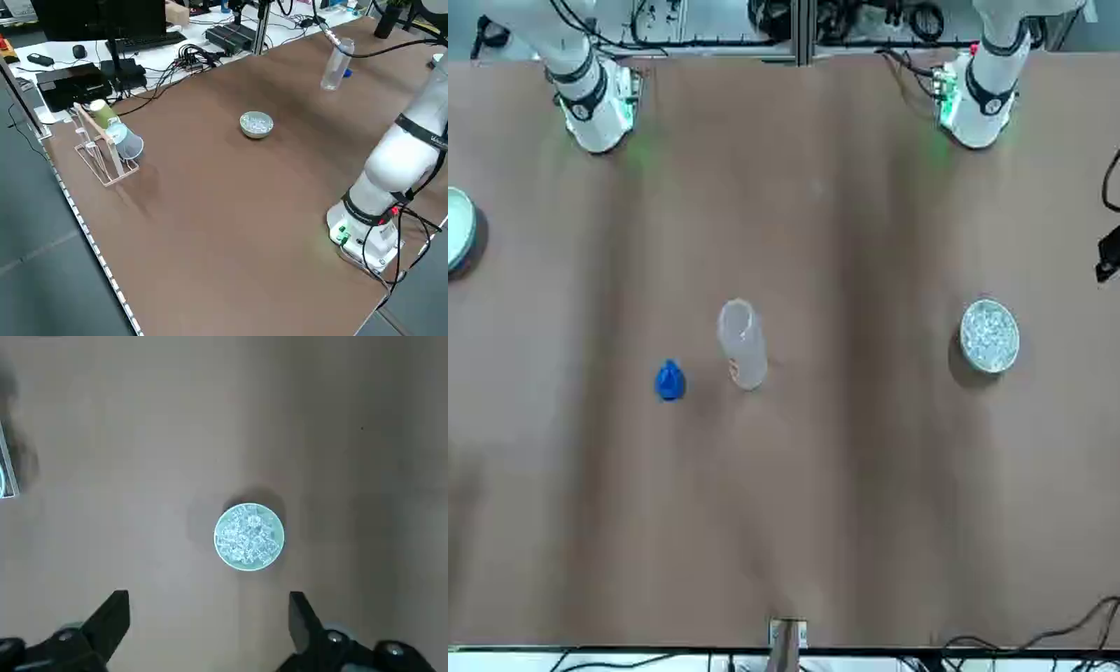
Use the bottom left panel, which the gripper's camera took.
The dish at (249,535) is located 38.2cm from the end effector's fingertips.
